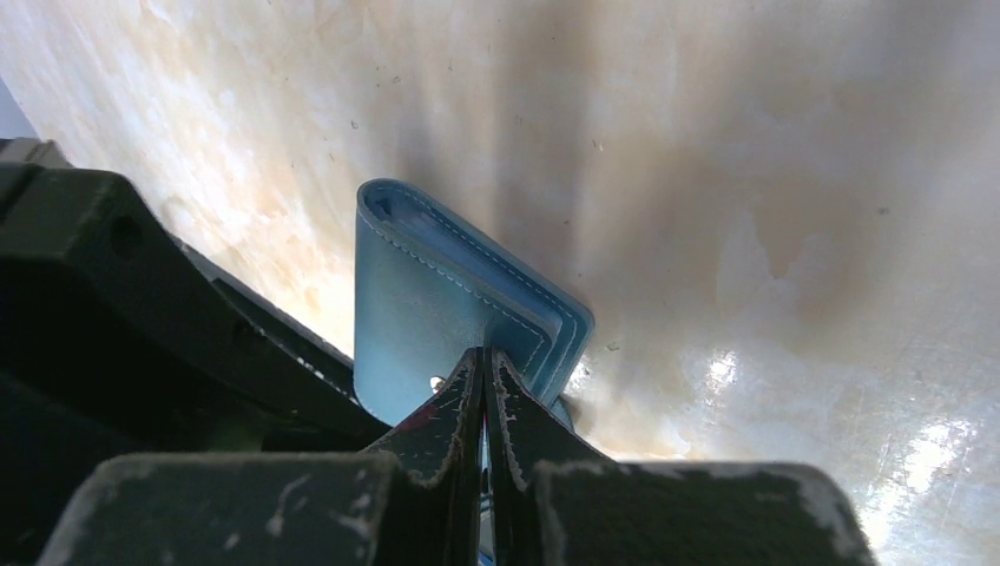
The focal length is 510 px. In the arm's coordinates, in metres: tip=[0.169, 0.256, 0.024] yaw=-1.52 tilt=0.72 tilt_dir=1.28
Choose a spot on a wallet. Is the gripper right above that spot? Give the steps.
Wallet: at (449, 297)
Going straight down, the gripper lands at: (519, 328)
Error right in the picture ~ -0.013 m
Error up in the picture ~ 0.016 m
Picture right, in the arm's axes = (cos(yaw), sin(yaw)) = (cos(-1.52), sin(-1.52)) = (0.051, -0.999)
Picture up, in the arm's axes = (-sin(yaw), cos(yaw)) = (0.999, 0.051)
Move = error right * picture right + error up * picture up = -0.013 * (0.051, -0.999) + 0.016 * (0.999, 0.051) = (0.015, 0.014) m
Goal = tip + move = (0.169, 0.256) + (0.015, 0.014) = (0.184, 0.270) m
Length of the move = sqrt(0.015**2 + 0.014**2) = 0.021 m
Lined up (within 0.02 m)? 0.021 >= 0.02, so no
